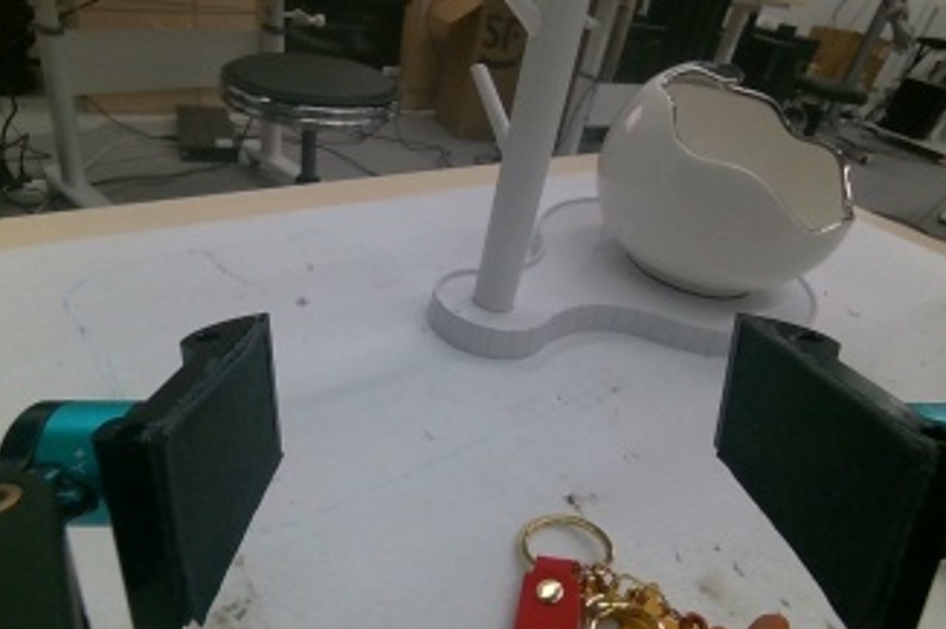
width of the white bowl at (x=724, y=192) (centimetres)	12.0
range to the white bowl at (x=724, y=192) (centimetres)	28.9
